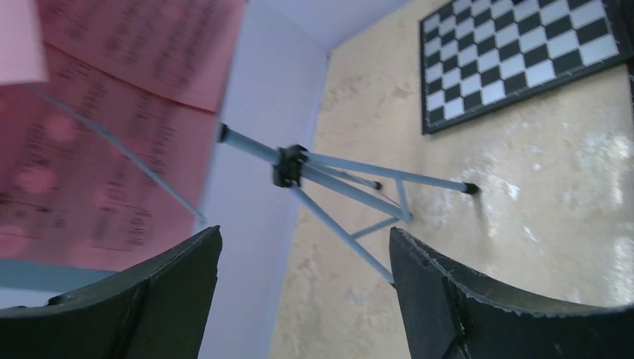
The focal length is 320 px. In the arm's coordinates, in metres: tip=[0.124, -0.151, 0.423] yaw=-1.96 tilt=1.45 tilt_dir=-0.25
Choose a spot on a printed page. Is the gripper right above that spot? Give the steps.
Printed page: pixel (159, 43)
Spot straight below the gripper: (568, 321)
Gap right in the image ≈ -0.141 m
Gap up in the image ≈ 0.221 m
Image right, in the arm's axes = (cos(yaw), sin(yaw)) = (cos(-1.96), sin(-1.96)) = (-0.379, -0.925)
Image up, in the arm's axes = (-sin(yaw), cos(yaw)) = (0.925, -0.379)
Move = gap right × image right + gap up × image up = -0.141 × (-0.379, -0.925) + 0.221 × (0.925, -0.379) = (0.258, 0.047) m
Goal = tip + move = (0.124, -0.151) + (0.258, 0.047) = (0.382, -0.104) m
Length of the move = √(0.258² + 0.047²) = 0.262 m
Lined up (within 0.02 m)? 0.262 ≥ 0.02, so no
